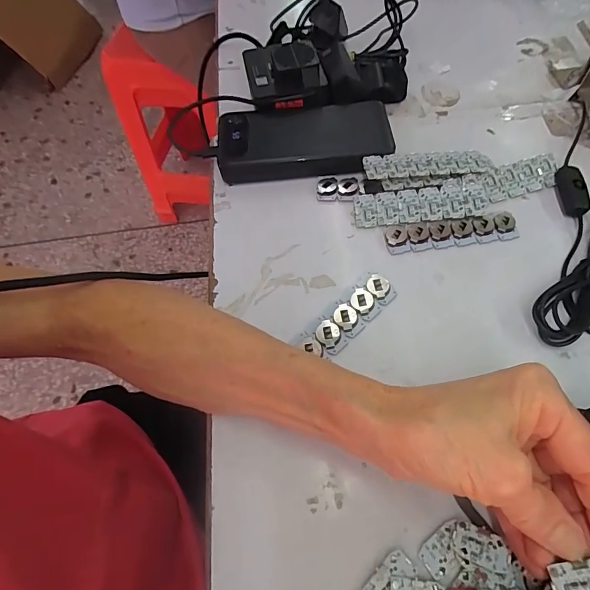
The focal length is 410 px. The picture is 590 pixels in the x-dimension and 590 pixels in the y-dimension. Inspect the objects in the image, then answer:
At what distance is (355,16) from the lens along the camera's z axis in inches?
17.24

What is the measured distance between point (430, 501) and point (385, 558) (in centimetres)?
4.0

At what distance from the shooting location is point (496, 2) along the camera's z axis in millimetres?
506

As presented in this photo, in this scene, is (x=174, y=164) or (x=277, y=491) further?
(x=174, y=164)

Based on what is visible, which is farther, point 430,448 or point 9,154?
point 9,154

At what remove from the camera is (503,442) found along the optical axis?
0.163 meters

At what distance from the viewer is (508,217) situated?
1.058 ft

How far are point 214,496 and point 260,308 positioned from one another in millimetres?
129

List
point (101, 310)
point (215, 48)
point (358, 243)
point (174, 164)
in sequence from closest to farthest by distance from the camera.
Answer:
point (101, 310), point (358, 243), point (215, 48), point (174, 164)

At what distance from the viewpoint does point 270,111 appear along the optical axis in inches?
15.32

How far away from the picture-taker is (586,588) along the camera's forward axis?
0.526 ft

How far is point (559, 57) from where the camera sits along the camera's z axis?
0.449 metres

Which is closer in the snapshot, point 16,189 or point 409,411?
point 409,411

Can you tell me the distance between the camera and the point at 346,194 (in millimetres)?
351

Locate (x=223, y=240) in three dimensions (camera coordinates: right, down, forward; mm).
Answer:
(-56, -45, 346)

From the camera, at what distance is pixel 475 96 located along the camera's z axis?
423 millimetres

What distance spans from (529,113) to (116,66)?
3.474ft

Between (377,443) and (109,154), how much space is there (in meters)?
1.830

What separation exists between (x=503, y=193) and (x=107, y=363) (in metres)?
0.333

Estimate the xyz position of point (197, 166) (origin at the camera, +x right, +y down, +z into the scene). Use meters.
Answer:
(-0.357, -0.484, 1.603)

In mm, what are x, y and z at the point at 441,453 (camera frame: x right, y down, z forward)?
(63, 67, 165)

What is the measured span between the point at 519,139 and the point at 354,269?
22.2 centimetres

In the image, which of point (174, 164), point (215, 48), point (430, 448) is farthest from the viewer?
point (174, 164)
